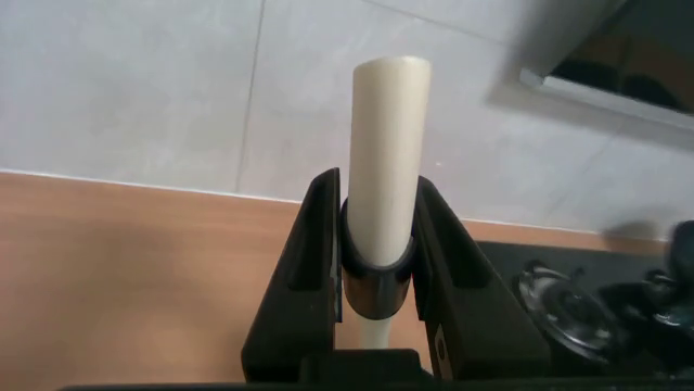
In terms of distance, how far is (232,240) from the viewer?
0.522 meters

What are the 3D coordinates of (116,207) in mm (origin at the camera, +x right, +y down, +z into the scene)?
(-321, 12, 490)

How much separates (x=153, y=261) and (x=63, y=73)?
25.0cm

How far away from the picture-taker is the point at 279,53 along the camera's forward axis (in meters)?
0.443

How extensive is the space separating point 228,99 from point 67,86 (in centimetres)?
18.9

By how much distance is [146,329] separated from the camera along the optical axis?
0.392 metres

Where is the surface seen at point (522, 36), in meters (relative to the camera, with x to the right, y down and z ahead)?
(0.245, -0.226, 0.483)

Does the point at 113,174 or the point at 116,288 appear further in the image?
the point at 113,174

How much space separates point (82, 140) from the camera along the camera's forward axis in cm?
48.2

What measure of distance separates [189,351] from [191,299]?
67mm

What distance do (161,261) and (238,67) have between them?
271 millimetres

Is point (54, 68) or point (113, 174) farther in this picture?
point (113, 174)

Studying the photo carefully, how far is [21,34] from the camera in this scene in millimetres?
377

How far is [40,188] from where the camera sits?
0.471 metres

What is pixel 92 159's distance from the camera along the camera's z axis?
50.4 cm

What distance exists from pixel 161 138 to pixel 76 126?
103mm

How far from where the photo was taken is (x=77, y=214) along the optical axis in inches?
18.15

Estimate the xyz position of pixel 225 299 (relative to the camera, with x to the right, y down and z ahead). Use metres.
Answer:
(-0.154, 0.127, 0.449)

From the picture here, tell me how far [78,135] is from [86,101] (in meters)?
0.057

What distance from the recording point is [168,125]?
0.490m
